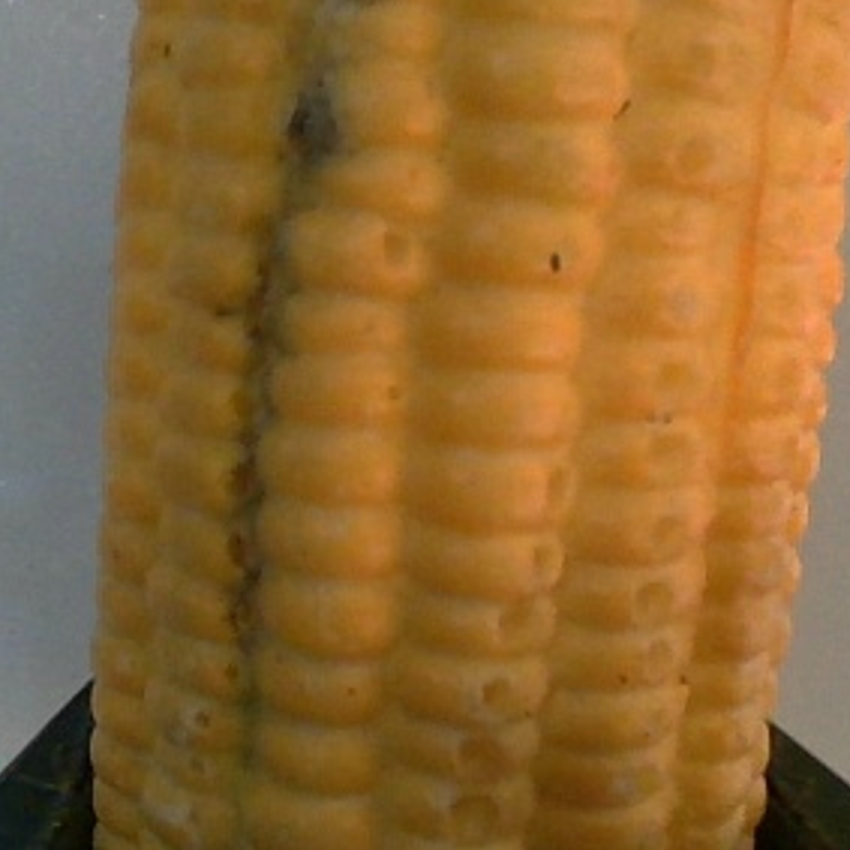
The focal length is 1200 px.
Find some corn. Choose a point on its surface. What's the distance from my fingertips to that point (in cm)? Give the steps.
Where the fingertips would meet: pixel (407, 730), depth: about 10.0 cm
Corn: pixel (497, 49), depth: about 6.2 cm
Forward = object depth - fingertip depth = 6.2 - 10.0 = -3.8 cm
Right of the fingertips: about 0.2 cm
Down from the fingertips: about -4.4 cm
Distance = sqrt(forward^2 + right^2 + down^2) = sqrt((-3.8)^2 + 0.2^2 + (-4.4)^2) = 5.8 cm
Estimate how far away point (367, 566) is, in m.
0.067
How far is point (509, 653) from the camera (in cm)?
6.7
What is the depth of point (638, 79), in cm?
6.4
